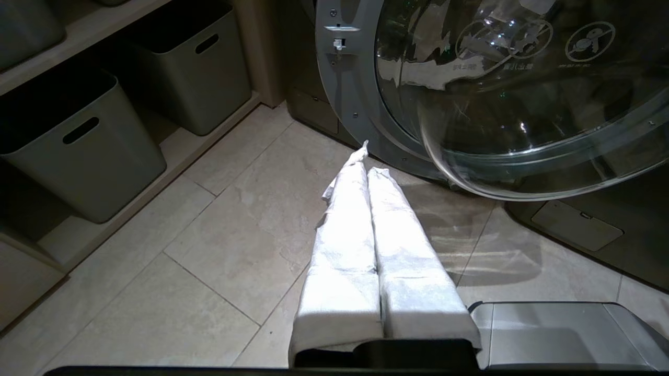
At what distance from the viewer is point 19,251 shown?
0.79 meters

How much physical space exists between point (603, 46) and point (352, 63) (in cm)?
33.0

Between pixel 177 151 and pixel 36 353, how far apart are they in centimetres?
61.3

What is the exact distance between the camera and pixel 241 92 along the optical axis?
110.7 cm

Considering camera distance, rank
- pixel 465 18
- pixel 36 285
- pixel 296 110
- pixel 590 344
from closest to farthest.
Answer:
1. pixel 465 18
2. pixel 590 344
3. pixel 36 285
4. pixel 296 110

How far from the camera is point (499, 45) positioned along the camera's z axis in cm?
45.5

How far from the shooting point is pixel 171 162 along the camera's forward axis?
3.437 feet

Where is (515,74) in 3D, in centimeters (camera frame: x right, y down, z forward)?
(26.0, -16.8, 48.6)

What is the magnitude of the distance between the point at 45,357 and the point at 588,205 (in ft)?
4.30

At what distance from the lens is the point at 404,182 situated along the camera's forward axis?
1.04 m

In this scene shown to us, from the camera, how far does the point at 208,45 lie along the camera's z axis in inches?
36.27

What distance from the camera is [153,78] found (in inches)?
36.88

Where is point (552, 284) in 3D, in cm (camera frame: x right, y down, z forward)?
(55.3, 23.3, 85.9)

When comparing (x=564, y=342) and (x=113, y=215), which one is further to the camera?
(x=113, y=215)

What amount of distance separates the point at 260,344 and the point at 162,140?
70.7cm

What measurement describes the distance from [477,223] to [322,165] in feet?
1.59

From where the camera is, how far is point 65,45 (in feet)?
2.18

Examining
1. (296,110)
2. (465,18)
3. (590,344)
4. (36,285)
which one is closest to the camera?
(465,18)

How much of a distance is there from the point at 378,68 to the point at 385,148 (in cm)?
15.5

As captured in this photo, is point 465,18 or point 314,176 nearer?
point 465,18

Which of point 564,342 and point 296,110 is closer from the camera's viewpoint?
point 564,342

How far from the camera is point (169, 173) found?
1.02 meters

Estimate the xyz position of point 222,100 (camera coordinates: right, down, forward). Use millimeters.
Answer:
(-341, -284, 1057)
